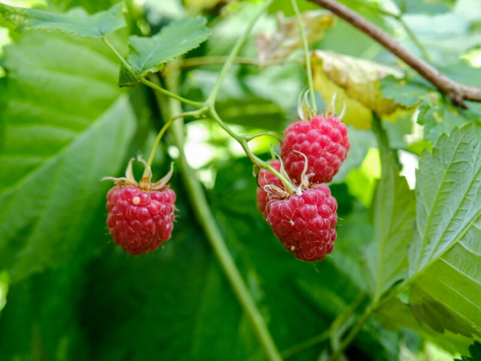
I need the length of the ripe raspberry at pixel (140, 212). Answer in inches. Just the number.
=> 1
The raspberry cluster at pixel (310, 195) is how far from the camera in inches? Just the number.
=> 6
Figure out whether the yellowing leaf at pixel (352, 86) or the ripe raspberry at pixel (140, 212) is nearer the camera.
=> ripe raspberry
